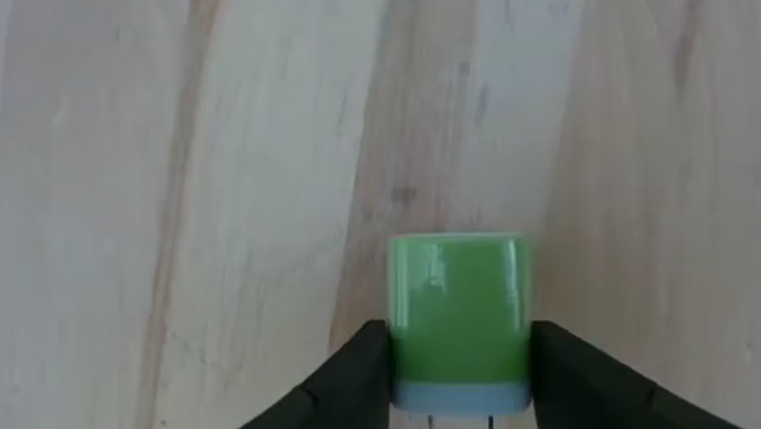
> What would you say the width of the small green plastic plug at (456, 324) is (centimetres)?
2.6
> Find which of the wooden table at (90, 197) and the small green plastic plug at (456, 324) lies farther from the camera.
wooden table
